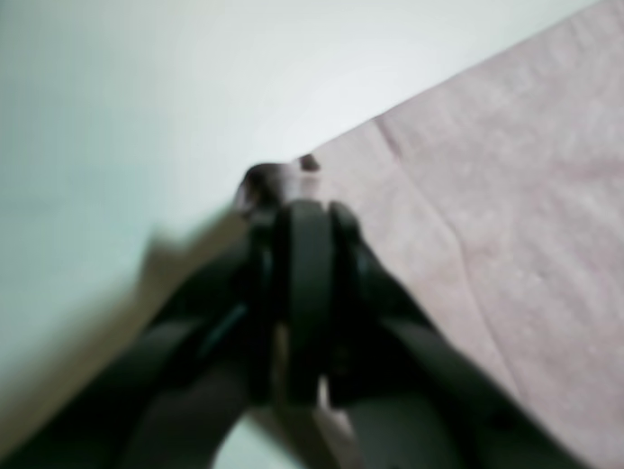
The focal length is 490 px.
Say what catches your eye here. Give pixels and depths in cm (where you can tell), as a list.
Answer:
- t-shirt [607,232]
- table [67,115]: 13.6 cm

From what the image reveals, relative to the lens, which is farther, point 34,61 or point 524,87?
point 524,87

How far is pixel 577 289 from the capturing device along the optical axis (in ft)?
0.597

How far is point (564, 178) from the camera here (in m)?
0.192

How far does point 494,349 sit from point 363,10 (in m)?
0.126

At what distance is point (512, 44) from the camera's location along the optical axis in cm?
20.0

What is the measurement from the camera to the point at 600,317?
0.183 metres

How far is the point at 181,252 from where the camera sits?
143 millimetres

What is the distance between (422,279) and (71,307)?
10.9 centimetres

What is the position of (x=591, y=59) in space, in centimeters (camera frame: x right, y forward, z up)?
(11.6, 21.2, 7.2)

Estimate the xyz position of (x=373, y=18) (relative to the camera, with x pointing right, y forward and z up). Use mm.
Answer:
(21, 177, 75)

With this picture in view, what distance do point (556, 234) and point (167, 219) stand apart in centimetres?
13.8

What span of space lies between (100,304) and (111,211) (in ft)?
0.087

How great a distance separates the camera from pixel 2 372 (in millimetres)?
123

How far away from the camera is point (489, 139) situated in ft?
0.607

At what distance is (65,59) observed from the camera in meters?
0.138

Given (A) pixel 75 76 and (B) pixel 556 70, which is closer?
(A) pixel 75 76
